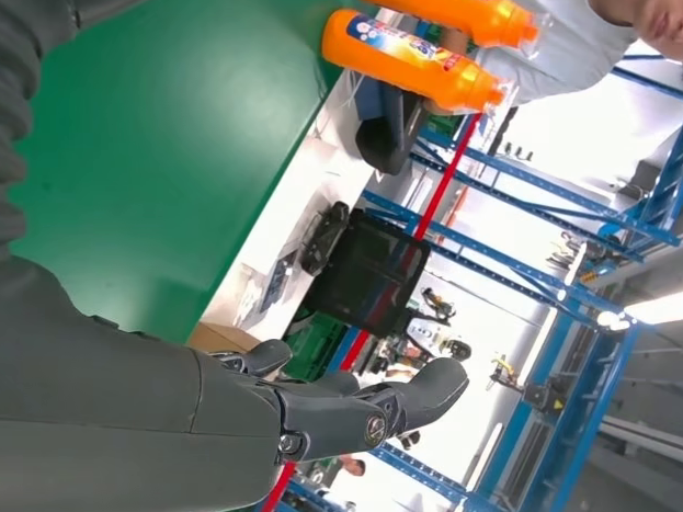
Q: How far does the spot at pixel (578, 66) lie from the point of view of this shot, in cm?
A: Somewhere near 94.3 cm.
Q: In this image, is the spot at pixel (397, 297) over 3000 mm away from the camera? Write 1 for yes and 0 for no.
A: 0
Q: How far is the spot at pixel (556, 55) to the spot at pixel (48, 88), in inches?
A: Just about 35.8 in.
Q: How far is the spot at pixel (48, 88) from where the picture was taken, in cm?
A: It's roughly 36.2 cm from the lens.
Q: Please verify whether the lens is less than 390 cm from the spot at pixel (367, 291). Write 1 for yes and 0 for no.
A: 1
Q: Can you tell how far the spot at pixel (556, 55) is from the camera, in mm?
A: Maybe 935 mm.
